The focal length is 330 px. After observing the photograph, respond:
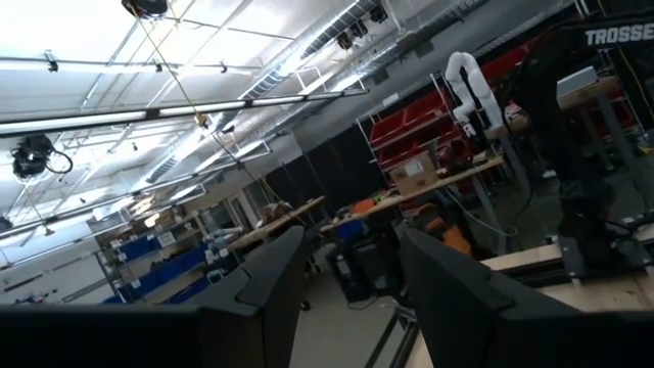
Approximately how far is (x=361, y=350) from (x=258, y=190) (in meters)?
3.47

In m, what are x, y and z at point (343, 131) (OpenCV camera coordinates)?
(0.223, -0.841, 5.001)

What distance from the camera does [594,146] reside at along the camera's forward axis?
303.3 centimetres

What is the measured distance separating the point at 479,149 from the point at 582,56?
2.67 m

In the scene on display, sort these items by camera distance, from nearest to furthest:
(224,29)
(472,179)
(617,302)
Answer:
(617,302), (472,179), (224,29)

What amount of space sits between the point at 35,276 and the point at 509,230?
5733 mm

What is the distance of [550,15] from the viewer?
386.8 cm

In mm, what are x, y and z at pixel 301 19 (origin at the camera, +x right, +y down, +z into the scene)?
(-330, -2039, 4016)

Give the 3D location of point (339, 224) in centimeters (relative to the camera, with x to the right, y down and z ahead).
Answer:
(11.2, 38.9, 346.8)

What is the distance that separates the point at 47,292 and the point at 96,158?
6.194 ft

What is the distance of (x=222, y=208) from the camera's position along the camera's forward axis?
17.572 feet

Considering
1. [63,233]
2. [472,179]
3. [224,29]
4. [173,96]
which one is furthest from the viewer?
[63,233]

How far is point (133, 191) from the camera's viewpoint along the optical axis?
5197mm

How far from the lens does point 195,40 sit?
3461mm

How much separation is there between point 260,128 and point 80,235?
3.07 m

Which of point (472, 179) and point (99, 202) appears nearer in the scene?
point (472, 179)

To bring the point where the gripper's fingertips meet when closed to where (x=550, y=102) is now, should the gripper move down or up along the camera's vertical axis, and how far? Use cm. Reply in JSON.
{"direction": "up", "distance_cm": 16.6}

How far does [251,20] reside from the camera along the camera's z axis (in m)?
3.60

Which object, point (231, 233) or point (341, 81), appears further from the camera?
point (341, 81)

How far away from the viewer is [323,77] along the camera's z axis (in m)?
5.24

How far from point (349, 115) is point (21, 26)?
12.644ft

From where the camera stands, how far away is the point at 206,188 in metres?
5.47

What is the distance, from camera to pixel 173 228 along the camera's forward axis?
5.20 meters

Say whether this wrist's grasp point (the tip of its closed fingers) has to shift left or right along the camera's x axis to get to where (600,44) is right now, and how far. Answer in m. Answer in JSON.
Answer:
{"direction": "right", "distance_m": 0.389}

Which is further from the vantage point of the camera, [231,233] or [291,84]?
[291,84]

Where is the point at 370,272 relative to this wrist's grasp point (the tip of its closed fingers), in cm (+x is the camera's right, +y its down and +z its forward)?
(39.1, 80.7, 309.5)

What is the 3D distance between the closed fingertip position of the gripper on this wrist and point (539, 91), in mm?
603
